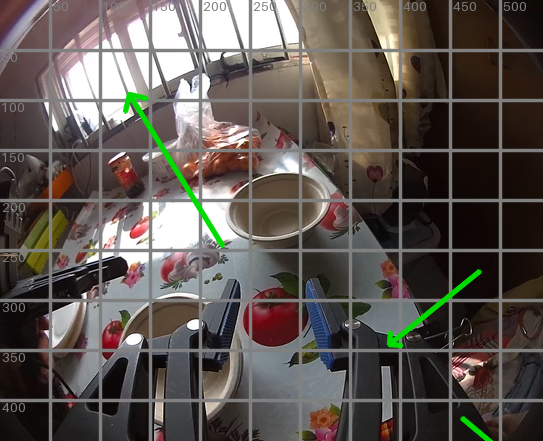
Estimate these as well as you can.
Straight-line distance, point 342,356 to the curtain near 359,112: 47.4 cm.
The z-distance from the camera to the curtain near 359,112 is 38.0 cm.
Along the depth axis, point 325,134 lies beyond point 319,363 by 49.6 cm.
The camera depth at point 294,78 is 56.4 cm.
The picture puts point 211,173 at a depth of 45.7 cm.
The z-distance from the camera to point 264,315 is 20.8 cm.
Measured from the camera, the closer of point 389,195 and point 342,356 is point 342,356.
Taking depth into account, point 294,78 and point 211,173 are 44.9 cm apart.
